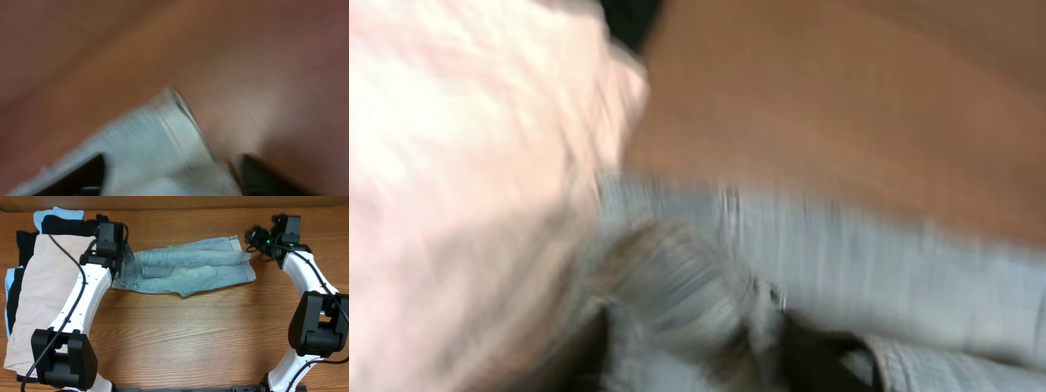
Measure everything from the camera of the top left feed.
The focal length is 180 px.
gap fingertips the pale cuffed hem at (147, 147) ... 6 in
